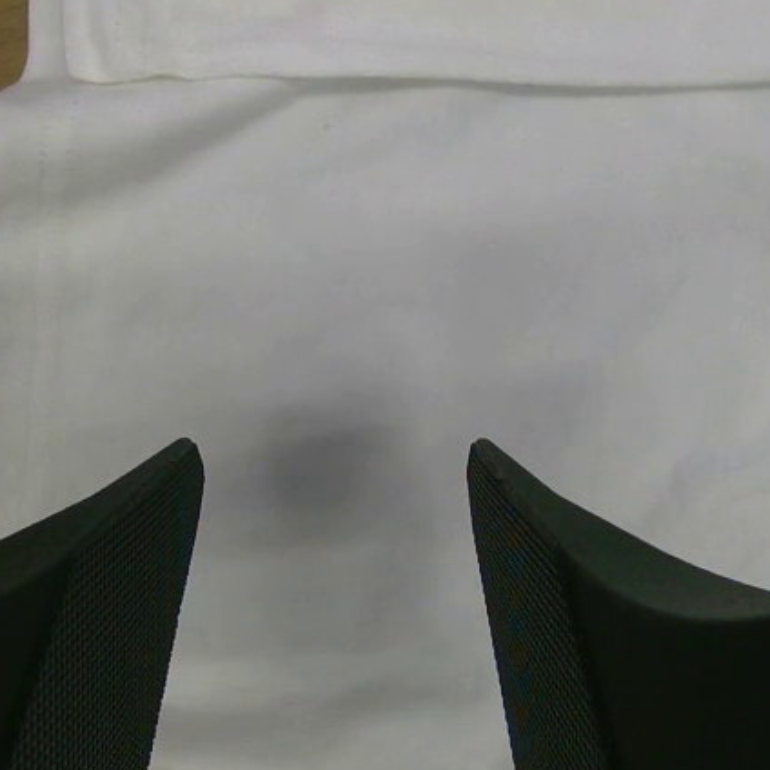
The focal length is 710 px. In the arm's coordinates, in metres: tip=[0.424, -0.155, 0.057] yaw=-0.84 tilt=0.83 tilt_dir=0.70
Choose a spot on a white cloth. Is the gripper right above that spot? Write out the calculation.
White cloth: at (338, 278)
Going straight down, the gripper lands at: (332, 432)
Gap right in the image ≈ 0.001 m
Gap up in the image ≈ 0.040 m
Image right, in the arm's axes = (cos(yaw), sin(yaw)) = (cos(-0.84), sin(-0.84)) = (0.667, -0.745)
Image up, in the arm's axes = (-sin(yaw), cos(yaw)) = (0.745, 0.667)
Move = gap right × image right + gap up × image up = 0.001 × (0.667, -0.745) + 0.040 × (0.745, 0.667) = (0.030, 0.026) m
New position = tip + move = (0.424, -0.155) + (0.030, 0.026) = (0.454, -0.129) m
Length of the move = √(0.030² + 0.026²) = 0.040 m
Lined up (within 0.02 m)? 0.040 ≥ 0.02, so no
